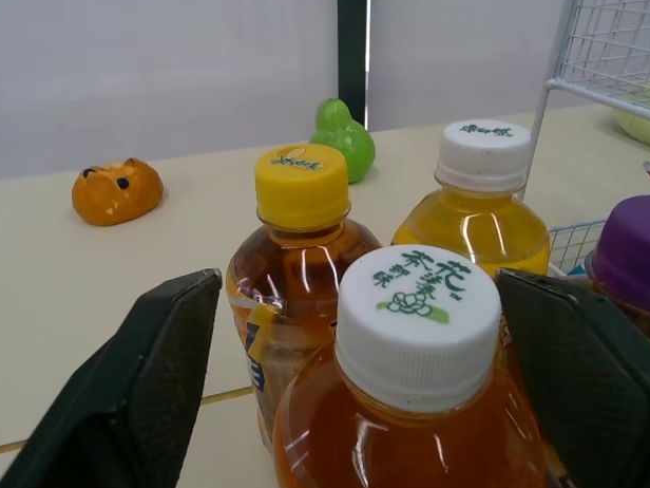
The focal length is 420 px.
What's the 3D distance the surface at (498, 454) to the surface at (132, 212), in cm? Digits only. 39.8
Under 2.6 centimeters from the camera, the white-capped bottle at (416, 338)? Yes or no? No.
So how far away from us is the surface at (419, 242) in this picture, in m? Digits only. 0.152
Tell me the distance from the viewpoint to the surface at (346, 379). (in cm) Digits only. 7.6
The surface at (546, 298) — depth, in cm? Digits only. 8.1
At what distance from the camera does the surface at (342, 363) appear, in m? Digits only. 0.076
